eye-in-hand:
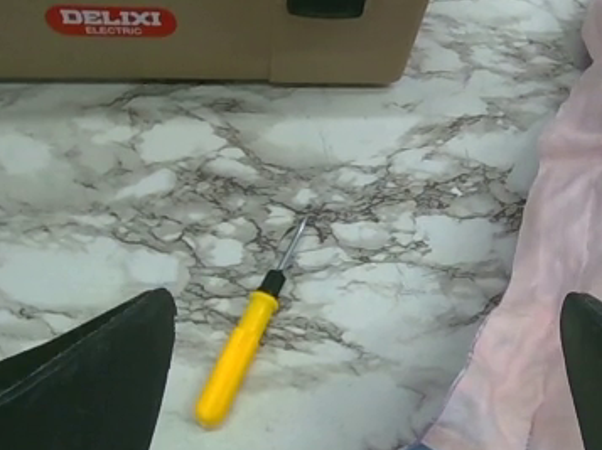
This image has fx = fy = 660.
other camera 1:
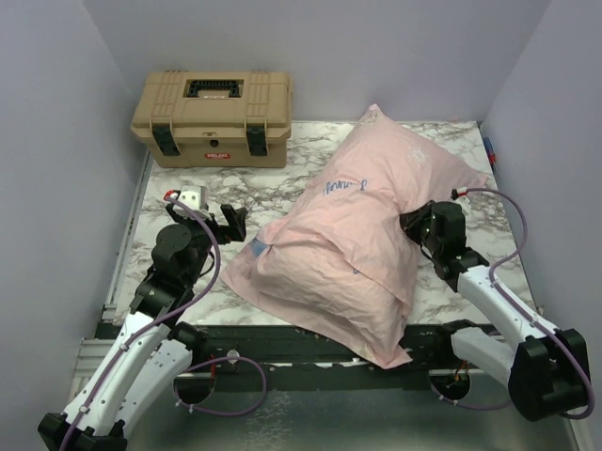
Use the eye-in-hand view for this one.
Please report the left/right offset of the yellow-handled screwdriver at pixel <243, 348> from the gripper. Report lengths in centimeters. Just about 8.0 centimetres to the left.
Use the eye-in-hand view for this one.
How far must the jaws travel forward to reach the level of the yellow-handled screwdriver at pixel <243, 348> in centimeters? Approximately 10.6 centimetres.
